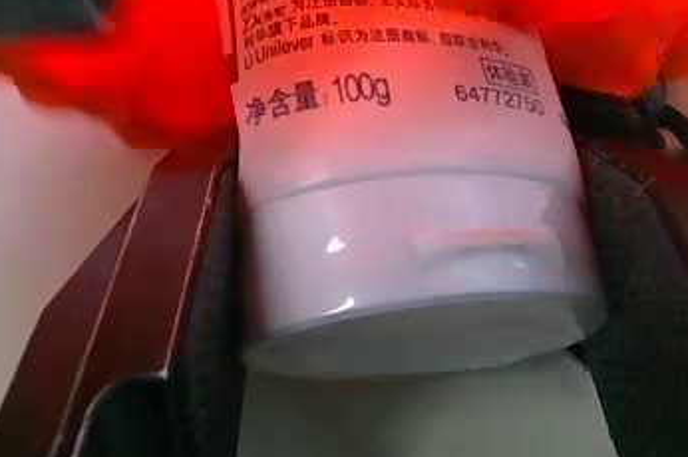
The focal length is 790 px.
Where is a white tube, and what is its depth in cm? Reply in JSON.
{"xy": [398, 217], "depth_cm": 7.1}
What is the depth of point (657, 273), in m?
0.069
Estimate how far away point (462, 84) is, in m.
0.079
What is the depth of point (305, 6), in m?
0.083
